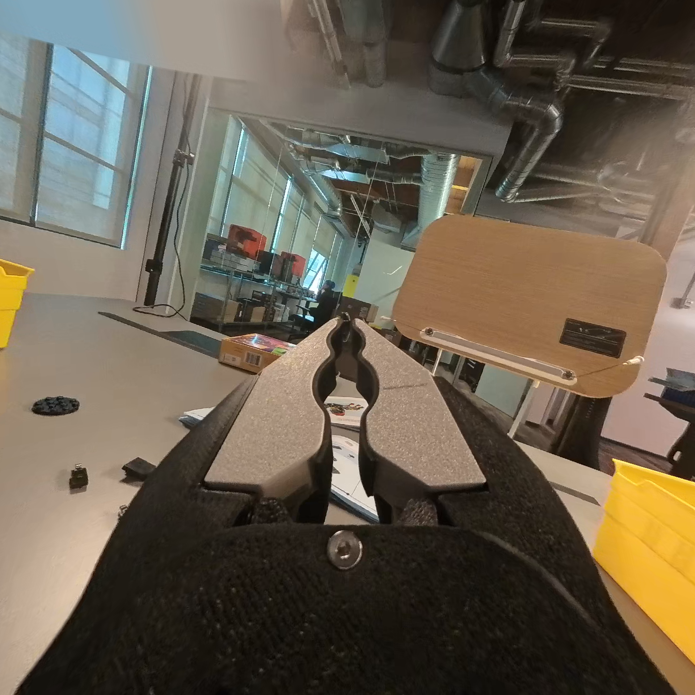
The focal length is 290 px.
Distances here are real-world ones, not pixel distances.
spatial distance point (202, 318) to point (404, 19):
3.58 metres
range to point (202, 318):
3.80 metres
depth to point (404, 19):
2.36 metres
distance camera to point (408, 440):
0.07 metres
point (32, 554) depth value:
0.16 metres
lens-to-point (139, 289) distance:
3.23 metres
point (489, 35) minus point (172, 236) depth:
-1.04 metres
